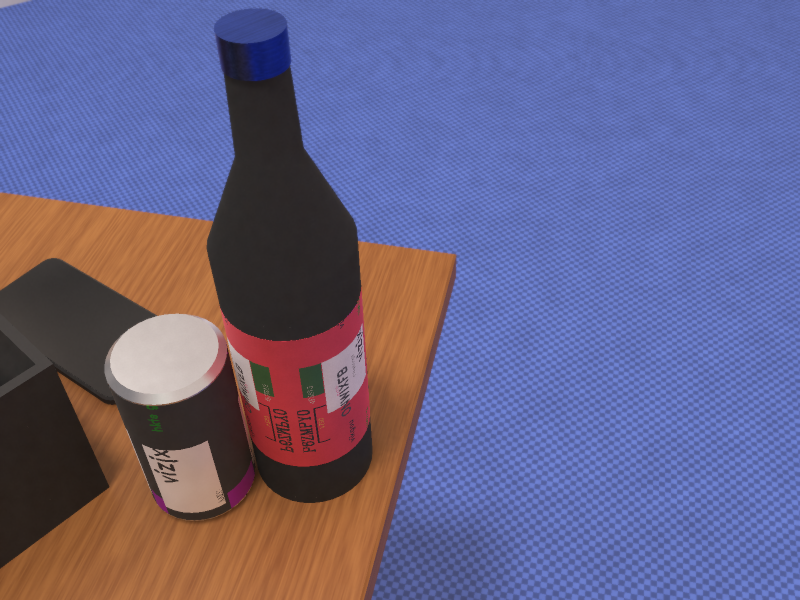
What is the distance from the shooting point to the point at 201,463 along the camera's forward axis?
492mm

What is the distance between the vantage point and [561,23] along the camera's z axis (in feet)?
8.33

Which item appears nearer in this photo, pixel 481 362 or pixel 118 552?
pixel 118 552

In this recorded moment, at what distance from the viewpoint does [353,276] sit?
0.44 m

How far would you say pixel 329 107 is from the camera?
2.24 m

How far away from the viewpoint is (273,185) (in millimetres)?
393

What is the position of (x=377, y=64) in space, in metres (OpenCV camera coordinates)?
(-0.062, -0.650, 2.392)

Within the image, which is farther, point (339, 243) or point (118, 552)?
point (118, 552)

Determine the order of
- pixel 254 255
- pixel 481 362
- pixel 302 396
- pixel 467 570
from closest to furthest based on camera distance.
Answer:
pixel 254 255 < pixel 302 396 < pixel 467 570 < pixel 481 362

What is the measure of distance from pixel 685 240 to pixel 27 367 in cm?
159.5

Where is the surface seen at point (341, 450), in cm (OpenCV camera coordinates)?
(-3.5, 8.9, 51.5)

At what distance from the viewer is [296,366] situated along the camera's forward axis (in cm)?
45.1

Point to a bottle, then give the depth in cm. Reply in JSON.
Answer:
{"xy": [287, 278], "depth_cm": 40.9}

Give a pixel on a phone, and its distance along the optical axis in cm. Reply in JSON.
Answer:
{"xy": [71, 320], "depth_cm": 64.8}

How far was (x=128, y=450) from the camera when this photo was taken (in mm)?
573

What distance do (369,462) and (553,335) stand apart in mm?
1148

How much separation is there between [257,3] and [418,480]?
70.30 inches

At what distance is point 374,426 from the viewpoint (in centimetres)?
58.3

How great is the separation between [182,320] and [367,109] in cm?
181.7
